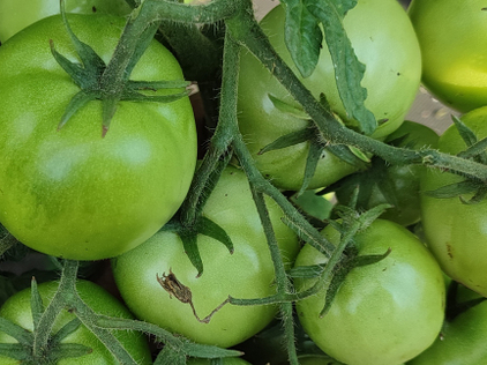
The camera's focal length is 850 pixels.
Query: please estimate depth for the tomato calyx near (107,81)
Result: about 8.7 inches
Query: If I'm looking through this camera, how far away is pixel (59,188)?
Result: about 9.0 inches
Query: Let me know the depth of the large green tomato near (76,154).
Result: about 8.8 inches
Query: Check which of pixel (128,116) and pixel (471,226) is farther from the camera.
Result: pixel (471,226)
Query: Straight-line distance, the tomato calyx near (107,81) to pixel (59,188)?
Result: about 1.2 inches
